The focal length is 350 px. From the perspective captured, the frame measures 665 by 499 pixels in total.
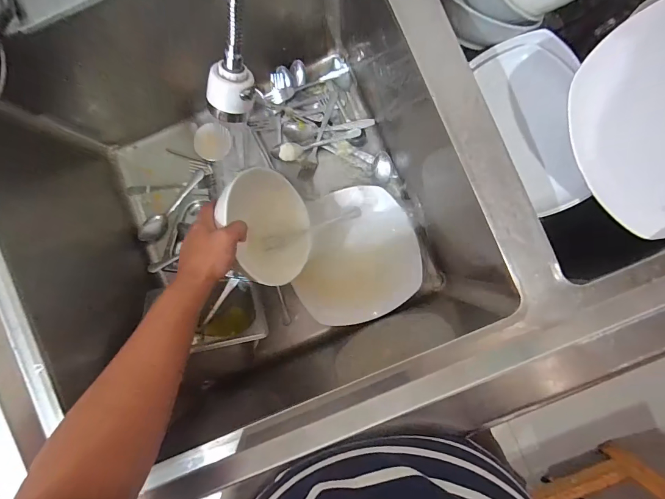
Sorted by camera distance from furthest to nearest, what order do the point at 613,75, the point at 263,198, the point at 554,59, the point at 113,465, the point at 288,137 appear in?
the point at 288,137 → the point at 263,198 → the point at 554,59 → the point at 613,75 → the point at 113,465

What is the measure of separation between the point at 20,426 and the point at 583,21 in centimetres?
90.3

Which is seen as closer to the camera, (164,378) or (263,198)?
(164,378)

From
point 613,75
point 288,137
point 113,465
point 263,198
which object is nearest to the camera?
point 113,465

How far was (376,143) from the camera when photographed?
0.658m

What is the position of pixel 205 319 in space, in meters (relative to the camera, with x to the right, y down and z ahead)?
(-0.221, 0.123, 0.617)

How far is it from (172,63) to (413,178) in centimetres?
55.5

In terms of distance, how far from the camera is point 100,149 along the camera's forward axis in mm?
672

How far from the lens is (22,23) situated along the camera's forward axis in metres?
0.403

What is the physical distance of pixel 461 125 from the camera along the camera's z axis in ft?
1.222

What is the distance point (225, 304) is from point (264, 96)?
1.343 feet

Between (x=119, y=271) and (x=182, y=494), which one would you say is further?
(x=119, y=271)

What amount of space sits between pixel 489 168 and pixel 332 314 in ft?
1.236

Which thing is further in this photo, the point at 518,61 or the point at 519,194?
the point at 518,61

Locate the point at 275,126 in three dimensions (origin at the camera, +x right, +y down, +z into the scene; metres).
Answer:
(-0.111, -0.240, 0.693)

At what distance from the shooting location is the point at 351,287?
64.6cm

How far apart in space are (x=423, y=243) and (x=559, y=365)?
0.318 m

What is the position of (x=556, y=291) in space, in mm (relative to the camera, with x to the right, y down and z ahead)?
(229, 43, 363)

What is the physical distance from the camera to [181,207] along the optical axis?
0.686 metres

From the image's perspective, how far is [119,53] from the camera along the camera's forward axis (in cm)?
67.0

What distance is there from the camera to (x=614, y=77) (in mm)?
364

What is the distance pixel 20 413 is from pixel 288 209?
41.8cm

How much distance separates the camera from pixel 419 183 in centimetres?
65.7
